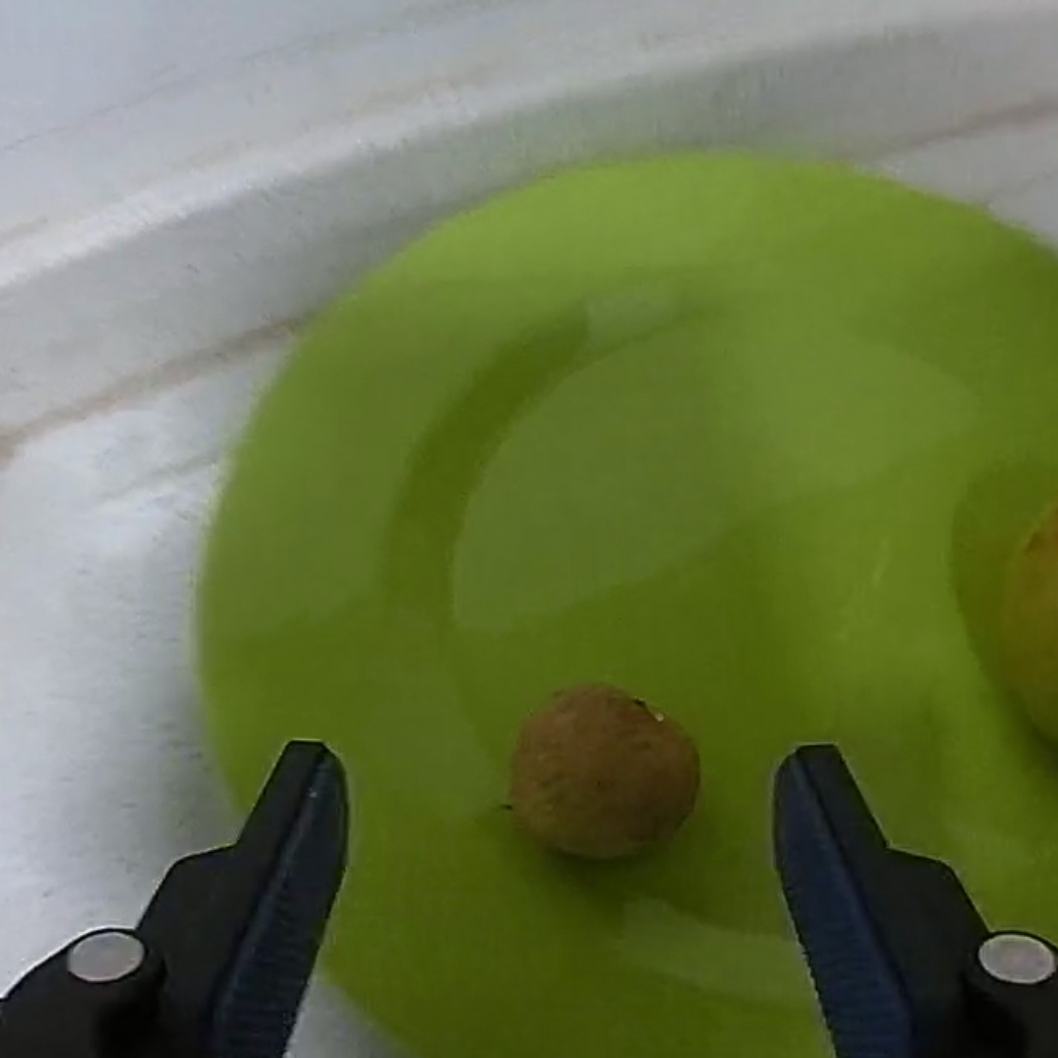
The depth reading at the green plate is 22.4 cm.
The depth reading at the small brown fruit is 14.5 cm.
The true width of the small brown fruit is 3.0 cm.
